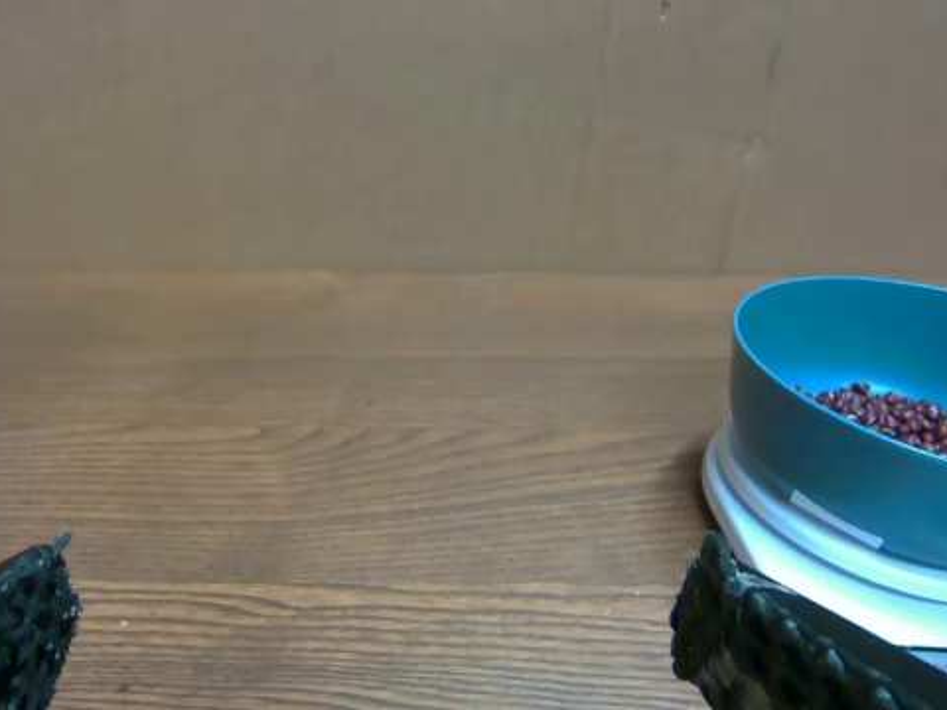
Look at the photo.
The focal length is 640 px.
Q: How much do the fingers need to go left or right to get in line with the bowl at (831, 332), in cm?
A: 24.5 right
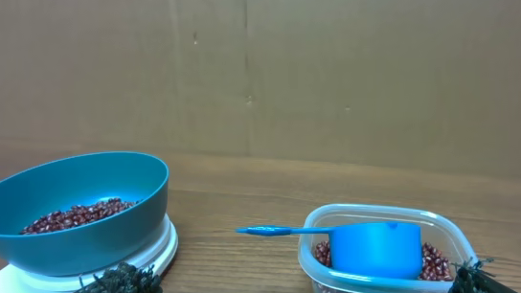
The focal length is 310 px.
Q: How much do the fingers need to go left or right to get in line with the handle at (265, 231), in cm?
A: 3.4 left
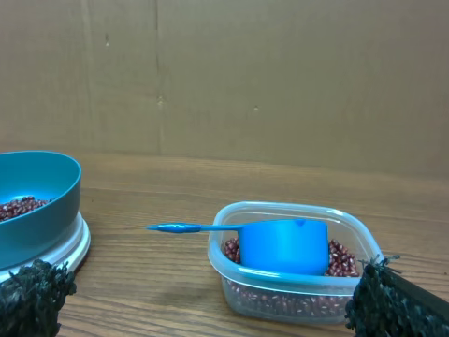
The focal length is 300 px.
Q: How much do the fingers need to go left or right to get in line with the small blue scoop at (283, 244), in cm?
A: 5.9 right
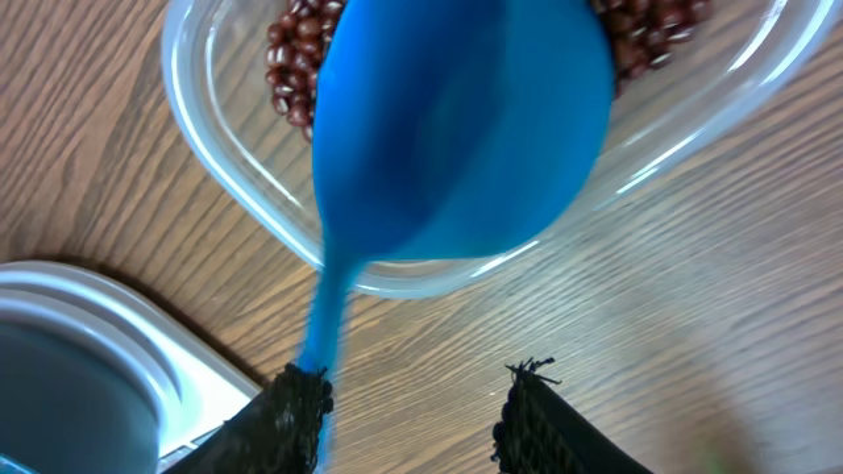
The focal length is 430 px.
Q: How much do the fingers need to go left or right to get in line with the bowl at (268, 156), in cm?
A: 7.2 left
